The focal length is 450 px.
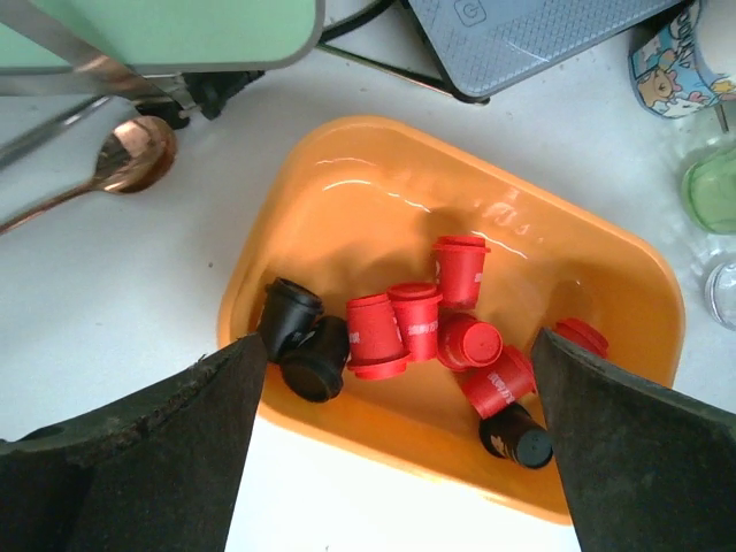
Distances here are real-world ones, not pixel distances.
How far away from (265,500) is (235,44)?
0.255 meters

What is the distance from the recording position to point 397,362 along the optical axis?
24.7 centimetres

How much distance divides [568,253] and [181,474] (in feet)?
0.896

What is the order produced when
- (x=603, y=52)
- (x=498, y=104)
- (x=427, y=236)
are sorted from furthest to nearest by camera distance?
(x=603, y=52), (x=498, y=104), (x=427, y=236)

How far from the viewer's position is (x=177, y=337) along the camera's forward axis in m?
0.265

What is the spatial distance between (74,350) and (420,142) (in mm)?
226

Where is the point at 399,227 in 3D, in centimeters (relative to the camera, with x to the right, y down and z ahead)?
(2.0, -3.3, 29.4)

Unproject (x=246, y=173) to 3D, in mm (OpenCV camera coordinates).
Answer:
(-76, -65, 281)

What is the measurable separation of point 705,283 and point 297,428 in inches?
12.93

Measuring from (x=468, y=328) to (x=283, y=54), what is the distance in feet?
0.589

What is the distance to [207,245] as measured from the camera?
0.273m

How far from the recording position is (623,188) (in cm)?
33.5

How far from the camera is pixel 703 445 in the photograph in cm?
6.6

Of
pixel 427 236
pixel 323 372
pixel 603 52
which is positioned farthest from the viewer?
pixel 603 52

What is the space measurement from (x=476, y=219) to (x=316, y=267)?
11.0 cm

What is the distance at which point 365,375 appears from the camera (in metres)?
0.245

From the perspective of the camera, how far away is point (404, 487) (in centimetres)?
28.4

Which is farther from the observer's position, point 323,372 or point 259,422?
point 259,422

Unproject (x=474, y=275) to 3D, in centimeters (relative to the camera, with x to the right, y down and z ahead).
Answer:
(6.3, -0.2, 27.2)

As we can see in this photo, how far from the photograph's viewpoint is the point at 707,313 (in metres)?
0.343

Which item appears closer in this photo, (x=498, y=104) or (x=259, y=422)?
(x=259, y=422)

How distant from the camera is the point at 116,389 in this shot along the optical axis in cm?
25.7

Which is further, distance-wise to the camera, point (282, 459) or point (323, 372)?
point (282, 459)
